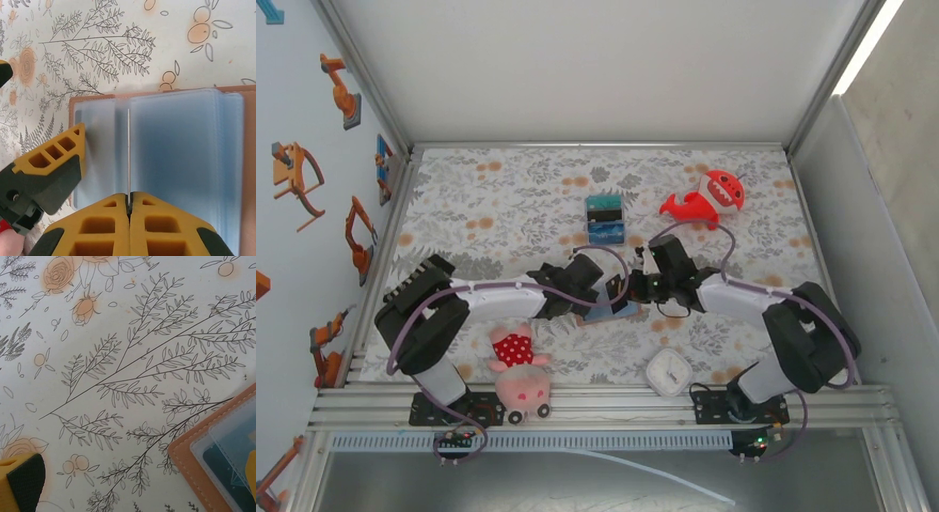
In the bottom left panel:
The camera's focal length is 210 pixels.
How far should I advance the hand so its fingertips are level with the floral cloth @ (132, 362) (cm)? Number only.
5.1
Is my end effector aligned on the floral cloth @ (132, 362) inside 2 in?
yes
